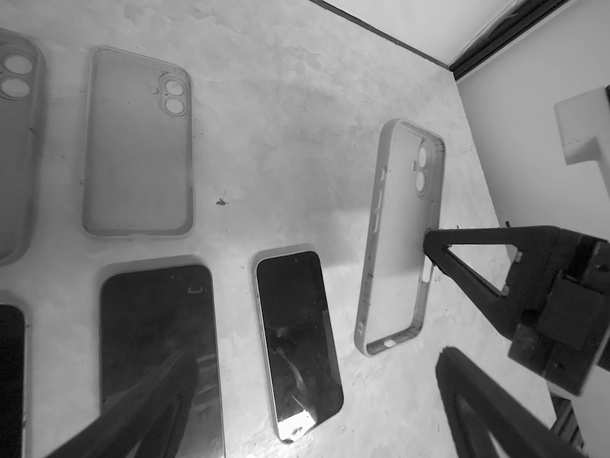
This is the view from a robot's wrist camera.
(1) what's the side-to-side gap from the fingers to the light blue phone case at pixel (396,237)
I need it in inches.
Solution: Right 2.4in.
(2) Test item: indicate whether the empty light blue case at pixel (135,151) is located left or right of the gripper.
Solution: Left.
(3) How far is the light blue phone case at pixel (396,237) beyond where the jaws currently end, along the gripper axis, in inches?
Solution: 3.8in.
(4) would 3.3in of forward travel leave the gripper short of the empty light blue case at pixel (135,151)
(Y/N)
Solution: Y.
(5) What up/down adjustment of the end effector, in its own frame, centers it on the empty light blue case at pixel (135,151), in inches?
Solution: Up 1.6in.
